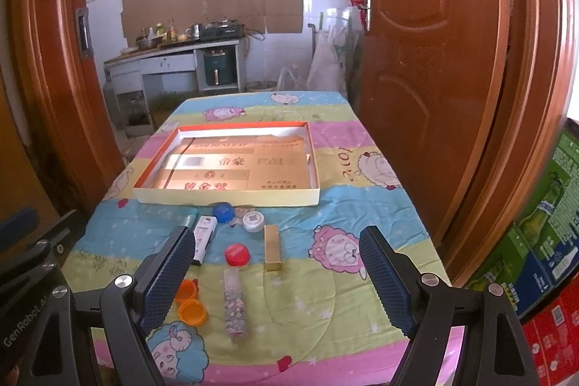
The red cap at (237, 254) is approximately 30 mm in width.
